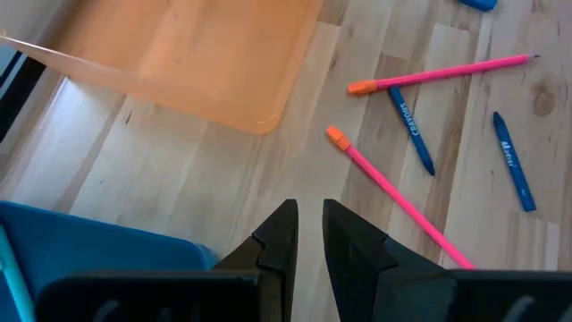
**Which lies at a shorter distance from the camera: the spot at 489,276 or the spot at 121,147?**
The spot at 489,276

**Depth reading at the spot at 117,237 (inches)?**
9.5 inches

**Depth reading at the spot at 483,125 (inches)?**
10.0 inches

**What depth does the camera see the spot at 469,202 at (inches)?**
9.4 inches

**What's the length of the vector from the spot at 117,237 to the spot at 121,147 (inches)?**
3.2 inches

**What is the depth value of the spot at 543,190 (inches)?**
9.4 inches

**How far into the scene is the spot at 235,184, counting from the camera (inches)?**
9.9 inches

